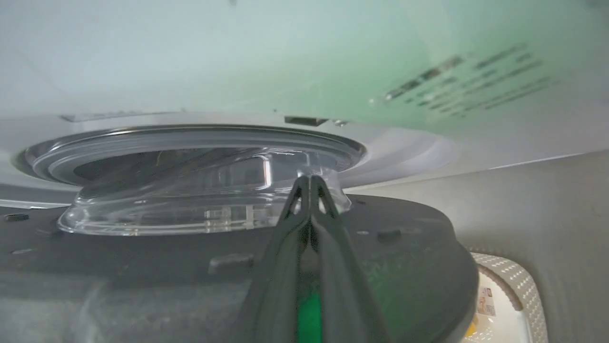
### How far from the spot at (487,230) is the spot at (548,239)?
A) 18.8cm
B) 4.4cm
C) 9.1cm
C) 9.1cm

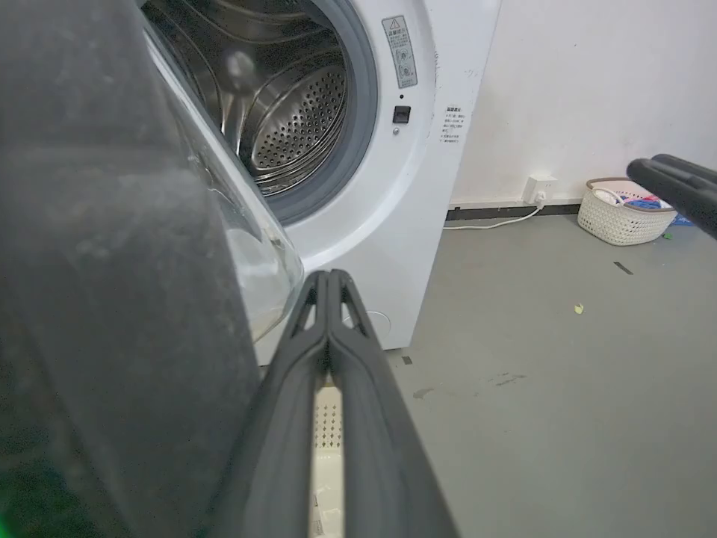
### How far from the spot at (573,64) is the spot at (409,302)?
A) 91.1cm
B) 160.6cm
A) 91.1cm

